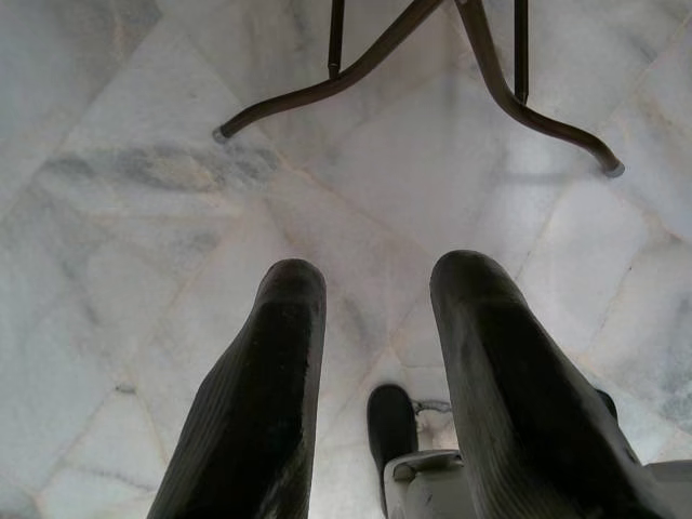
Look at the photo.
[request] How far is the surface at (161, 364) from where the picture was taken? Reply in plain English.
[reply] The surface at (161, 364) has a depth from the camera of 66.1 cm.
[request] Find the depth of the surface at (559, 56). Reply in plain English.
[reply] From where the picture was taken, the surface at (559, 56) is about 71.9 cm away.
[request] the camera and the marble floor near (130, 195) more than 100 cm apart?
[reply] Nope.
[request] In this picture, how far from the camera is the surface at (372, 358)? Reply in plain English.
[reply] The estimated depth of the surface at (372, 358) from the camera is 65.6 cm.
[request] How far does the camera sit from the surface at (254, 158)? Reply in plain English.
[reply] The camera is separated from the surface at (254, 158) by 70.1 cm.
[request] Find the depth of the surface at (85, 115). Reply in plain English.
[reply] Seen from the camera, the surface at (85, 115) lies at a depth of 72.4 cm.
